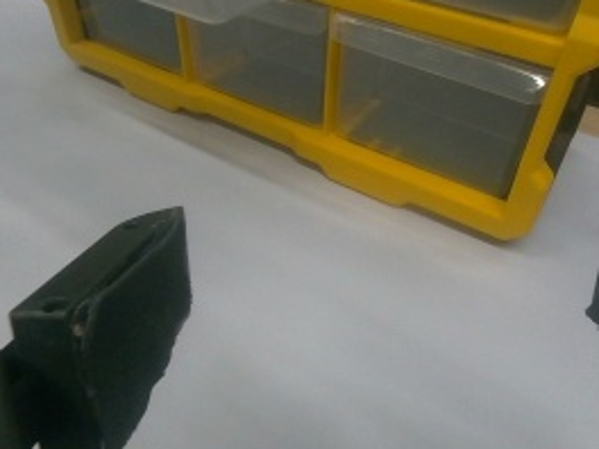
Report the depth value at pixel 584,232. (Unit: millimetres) 285 millimetres
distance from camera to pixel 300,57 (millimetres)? 296 millimetres
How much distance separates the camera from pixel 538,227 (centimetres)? 28.9 centimetres
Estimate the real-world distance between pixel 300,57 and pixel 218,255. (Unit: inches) 5.0 inches
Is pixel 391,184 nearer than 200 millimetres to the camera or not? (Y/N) N
